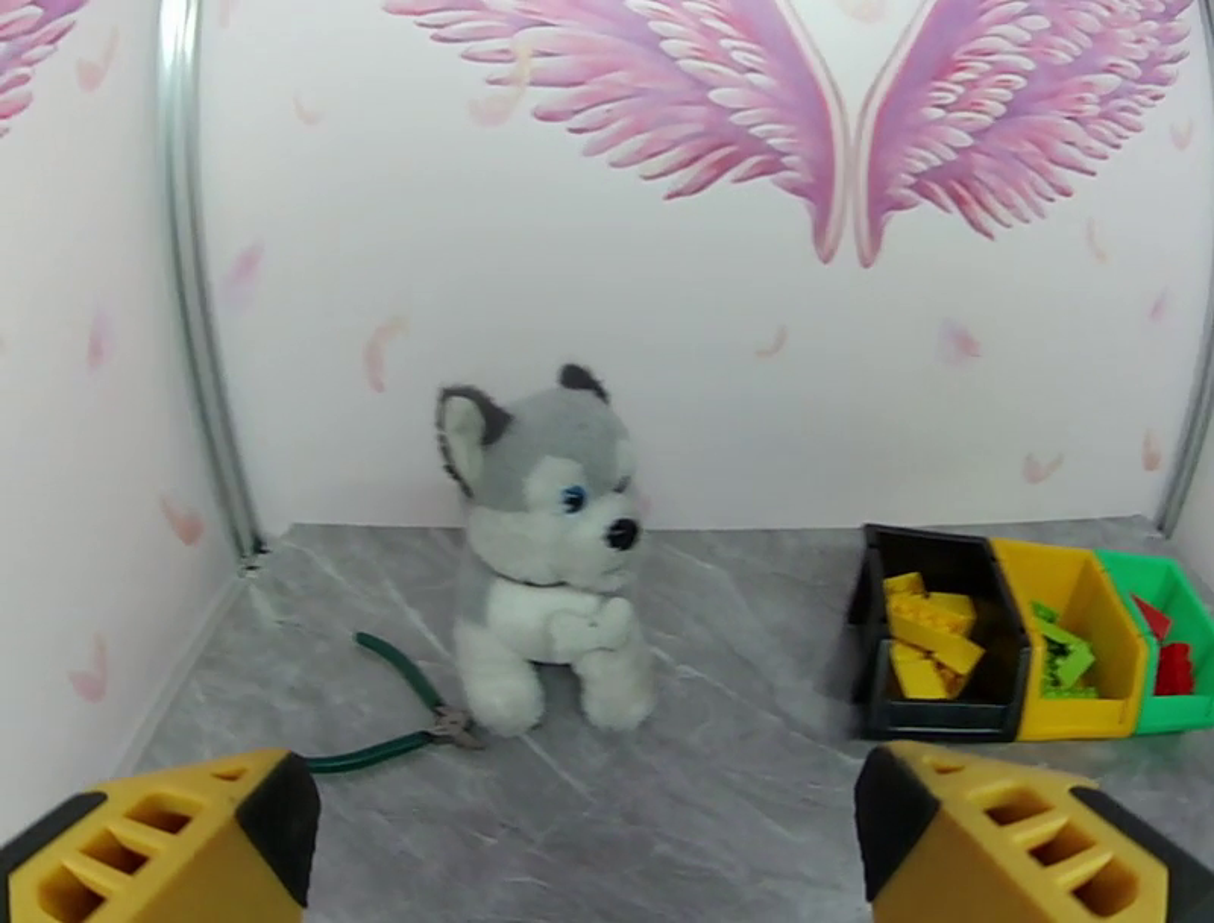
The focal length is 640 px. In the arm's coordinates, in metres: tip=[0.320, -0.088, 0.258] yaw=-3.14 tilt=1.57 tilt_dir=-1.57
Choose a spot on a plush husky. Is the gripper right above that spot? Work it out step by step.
Plush husky: at (540, 466)
Where the gripper would land: below the picture
Gap right in the picture: about -0.025 m
Gap up in the picture: about 0.230 m
Picture right, in the arm's axes = (cos(yaw), sin(yaw)) = (cos(-3.14), sin(-3.14)) = (-1.000, -0.002)
Picture up, in the arm's axes = (-sin(yaw), cos(yaw)) = (0.002, -1.000)
Move = gap right * picture right + gap up * picture up = -0.025 * (-1.000, -0.002) + 0.230 * (0.002, -1.000) = (0.025, -0.230) m
Target = tip + move = (0.320, -0.088) + (0.025, -0.230) = (0.345, -0.318) m
Length of the move = sqrt(0.025^2 + (-0.230)^2) = 0.231 m
Lined up (within 0.02 m)? 0.231 >= 0.02, so no
